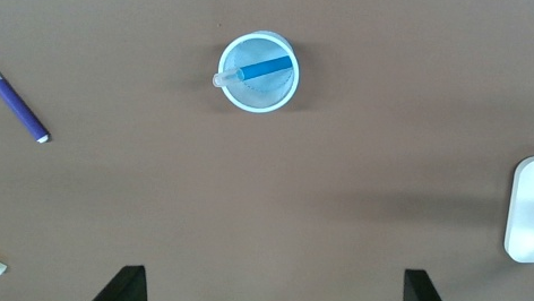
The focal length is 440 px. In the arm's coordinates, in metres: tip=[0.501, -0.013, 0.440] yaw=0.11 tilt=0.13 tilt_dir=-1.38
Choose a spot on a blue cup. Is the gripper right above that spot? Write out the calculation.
Blue cup: at (258, 71)
Spot straight below the gripper: (292, 97)
Gap right in the image: about -0.041 m
Gap up in the image: about 0.025 m
Image right, in the arm's axes = (cos(yaw), sin(yaw)) = (cos(0.11), sin(0.11)) = (0.994, 0.110)
Image up, in the arm's axes = (-sin(yaw), cos(yaw)) = (-0.110, 0.994)
Move = gap right * image right + gap up * image up = -0.041 * (0.994, 0.110) + 0.025 * (-0.110, 0.994) = (-0.044, 0.020) m
Goal = tip + move = (0.501, -0.013) + (-0.044, 0.020) = (0.457, 0.007) m
Distance to move = sqrt((-0.044)^2 + 0.020^2) = 0.048 m
Lined up (within 0.02 m)? 0.048 >= 0.02, so no
